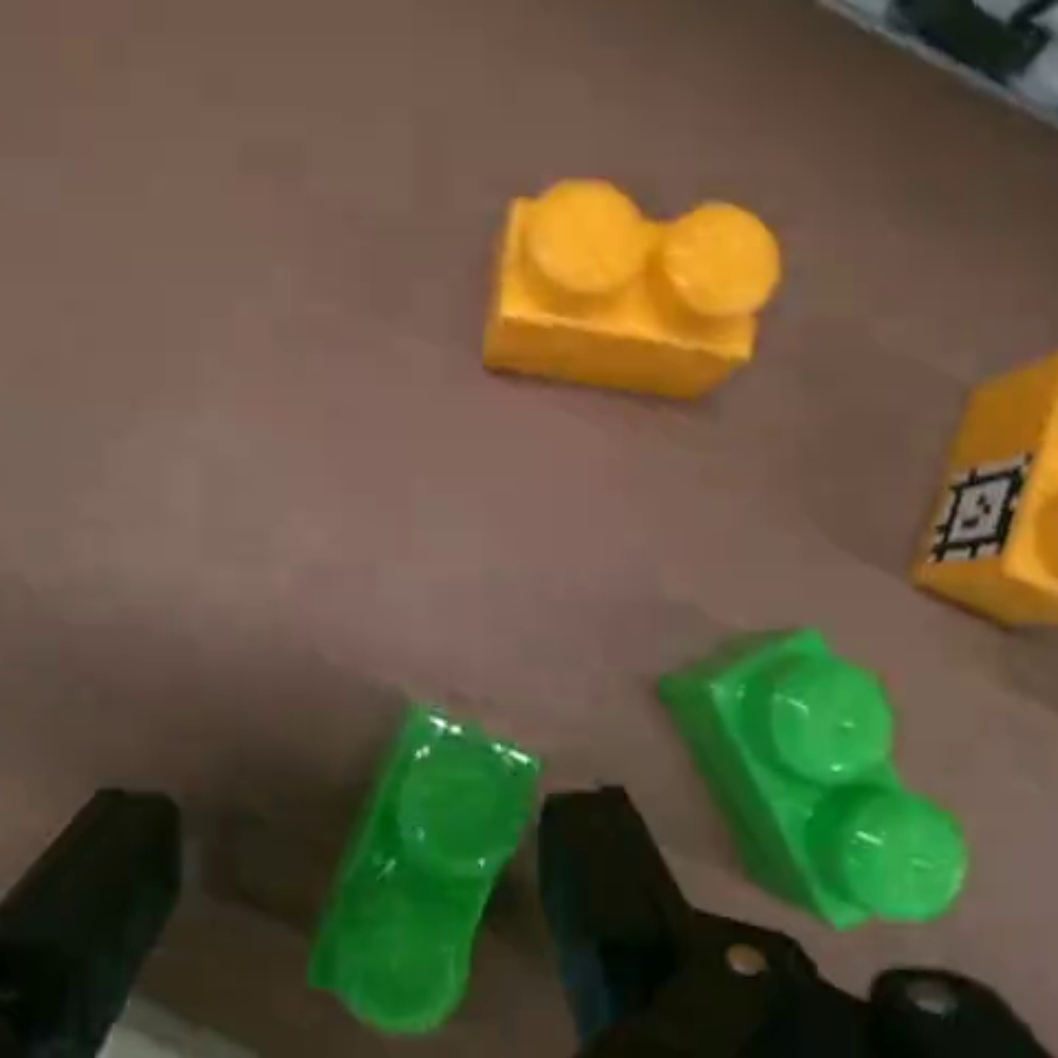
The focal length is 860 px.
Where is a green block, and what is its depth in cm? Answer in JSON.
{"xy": [424, 893], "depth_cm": 17.2}
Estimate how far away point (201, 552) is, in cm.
22.6
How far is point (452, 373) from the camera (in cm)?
23.8
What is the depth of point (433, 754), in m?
0.176
